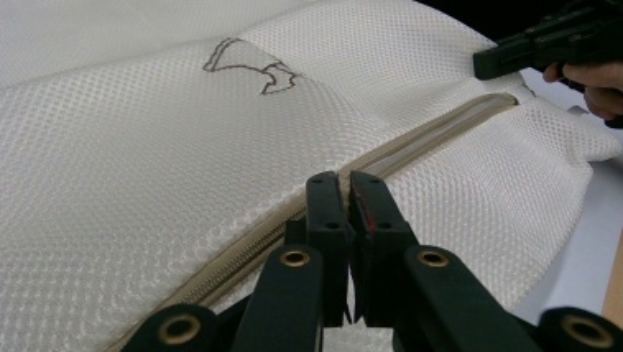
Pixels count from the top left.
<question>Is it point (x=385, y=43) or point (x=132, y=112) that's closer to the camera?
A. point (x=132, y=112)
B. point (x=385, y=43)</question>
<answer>A</answer>
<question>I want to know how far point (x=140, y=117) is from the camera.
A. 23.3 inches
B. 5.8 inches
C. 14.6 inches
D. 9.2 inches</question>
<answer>D</answer>
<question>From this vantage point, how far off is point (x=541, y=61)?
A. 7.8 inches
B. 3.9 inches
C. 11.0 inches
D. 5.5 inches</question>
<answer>C</answer>
